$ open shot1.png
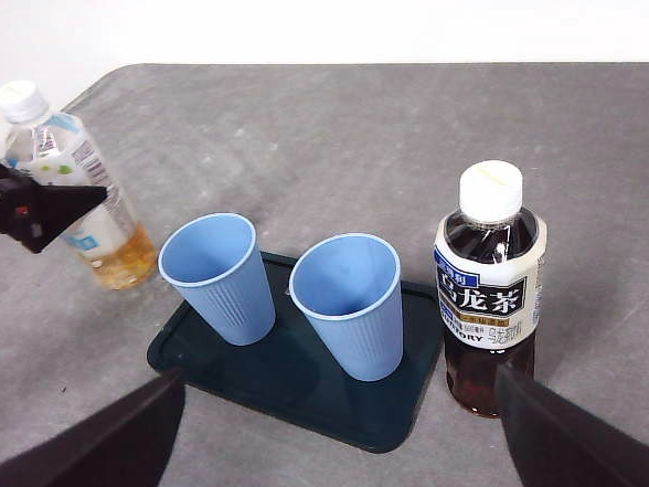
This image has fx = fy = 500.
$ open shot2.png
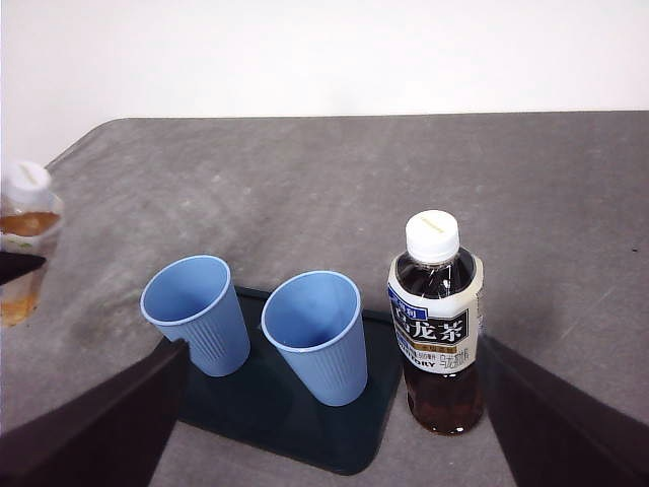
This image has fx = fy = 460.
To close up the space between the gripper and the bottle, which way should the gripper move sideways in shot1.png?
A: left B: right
A
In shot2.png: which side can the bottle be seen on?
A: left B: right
B
